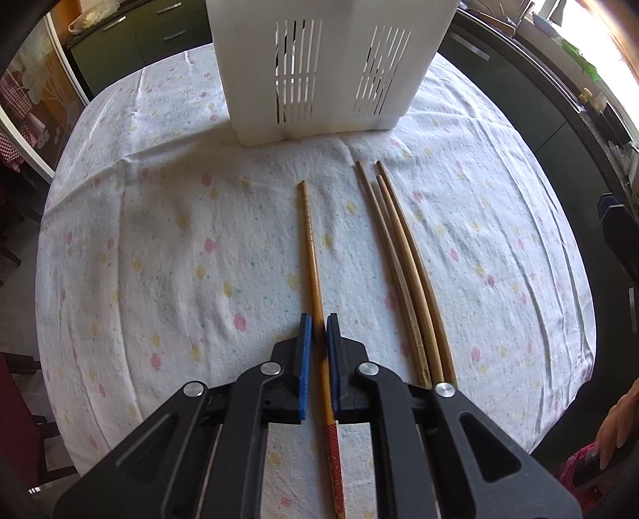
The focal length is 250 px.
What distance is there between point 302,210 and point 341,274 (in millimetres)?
46

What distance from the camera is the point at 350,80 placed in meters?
0.122

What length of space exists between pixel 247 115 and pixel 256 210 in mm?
64

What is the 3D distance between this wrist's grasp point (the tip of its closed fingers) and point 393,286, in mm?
50

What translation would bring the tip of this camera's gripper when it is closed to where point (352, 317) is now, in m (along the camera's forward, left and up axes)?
(0.002, -0.019, 0.004)

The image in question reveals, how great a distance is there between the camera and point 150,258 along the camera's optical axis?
131 millimetres

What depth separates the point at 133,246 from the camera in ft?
0.432

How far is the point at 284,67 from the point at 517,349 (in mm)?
248

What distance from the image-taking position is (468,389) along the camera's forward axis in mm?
124

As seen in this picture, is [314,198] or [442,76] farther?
[442,76]

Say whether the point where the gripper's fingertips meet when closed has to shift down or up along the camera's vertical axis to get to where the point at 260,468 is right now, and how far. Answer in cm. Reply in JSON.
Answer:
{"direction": "down", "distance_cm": 2.0}

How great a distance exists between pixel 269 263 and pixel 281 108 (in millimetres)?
98

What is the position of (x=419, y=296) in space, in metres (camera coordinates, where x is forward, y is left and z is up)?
(0.135, -0.060, -0.021)

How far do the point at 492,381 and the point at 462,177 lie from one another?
16.4 centimetres

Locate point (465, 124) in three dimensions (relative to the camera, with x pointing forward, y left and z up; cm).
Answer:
(19.9, -15.9, 14.7)

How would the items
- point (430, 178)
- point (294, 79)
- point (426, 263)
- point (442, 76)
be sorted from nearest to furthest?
point (294, 79) → point (426, 263) → point (430, 178) → point (442, 76)

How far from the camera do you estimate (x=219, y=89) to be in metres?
0.184

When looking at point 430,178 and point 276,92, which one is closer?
point 276,92

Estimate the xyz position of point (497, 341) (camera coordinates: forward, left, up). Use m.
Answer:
(0.135, -0.129, -0.057)

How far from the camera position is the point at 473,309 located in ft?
0.460

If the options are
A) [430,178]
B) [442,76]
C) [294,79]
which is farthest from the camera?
[442,76]

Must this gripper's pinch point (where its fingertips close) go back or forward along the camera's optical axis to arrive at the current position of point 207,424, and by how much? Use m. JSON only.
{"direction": "back", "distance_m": 0.072}

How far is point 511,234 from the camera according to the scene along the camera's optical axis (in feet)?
0.537

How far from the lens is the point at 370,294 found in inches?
5.41

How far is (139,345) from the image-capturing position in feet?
0.374

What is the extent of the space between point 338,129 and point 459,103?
187 millimetres
